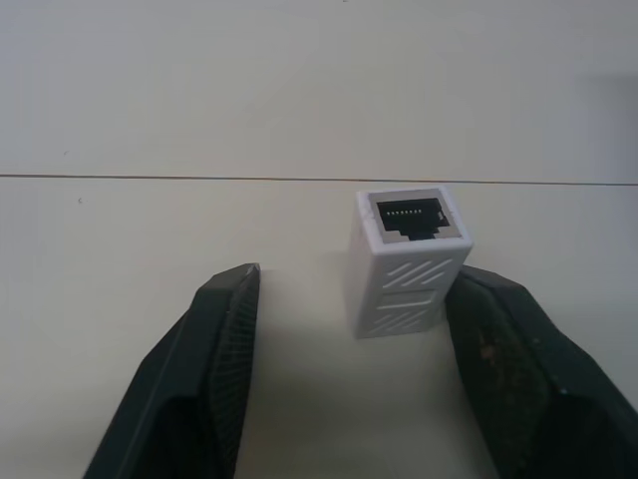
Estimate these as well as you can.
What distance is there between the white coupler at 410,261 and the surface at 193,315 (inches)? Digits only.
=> 1.6
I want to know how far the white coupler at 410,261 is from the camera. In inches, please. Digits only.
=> 3.0
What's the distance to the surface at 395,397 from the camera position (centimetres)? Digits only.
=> 8.8
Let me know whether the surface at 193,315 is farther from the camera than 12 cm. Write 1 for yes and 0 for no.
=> 0
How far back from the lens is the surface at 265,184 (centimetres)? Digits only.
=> 12.0
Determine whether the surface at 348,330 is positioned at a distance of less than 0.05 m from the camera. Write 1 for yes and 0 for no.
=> 0
